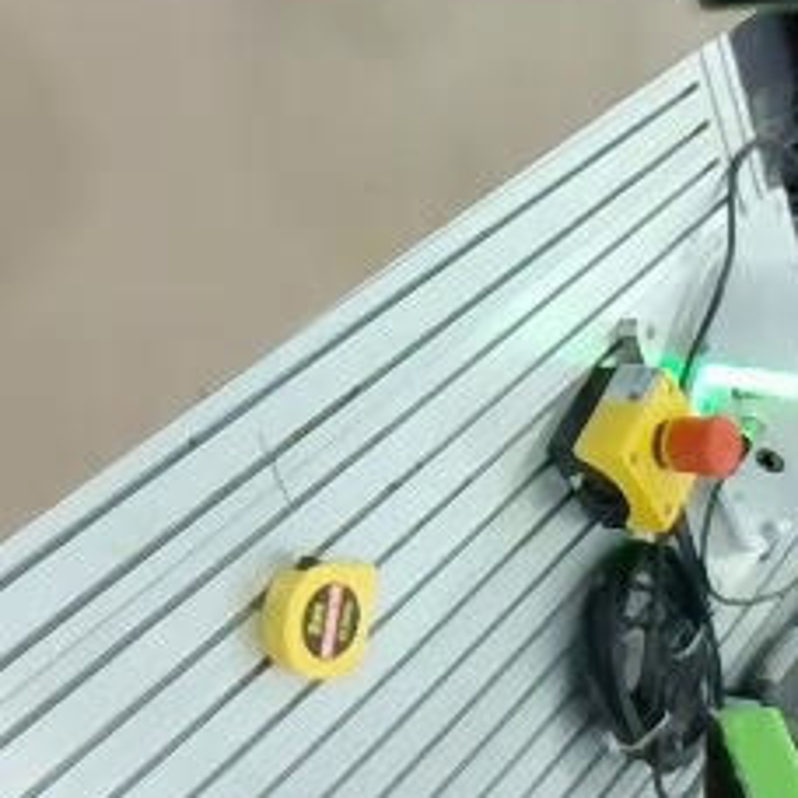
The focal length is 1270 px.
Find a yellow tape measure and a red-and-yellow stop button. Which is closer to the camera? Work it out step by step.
Yellow tape measure: pixel (320, 617), depth ~ 63.6 cm
Red-and-yellow stop button: pixel (659, 449), depth ~ 76.1 cm
Compare the depths: 63.6 < 76.1
Closer to the camera: yellow tape measure
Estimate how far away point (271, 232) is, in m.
0.44
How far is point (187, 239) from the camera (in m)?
0.42
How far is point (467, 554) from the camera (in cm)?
73.8
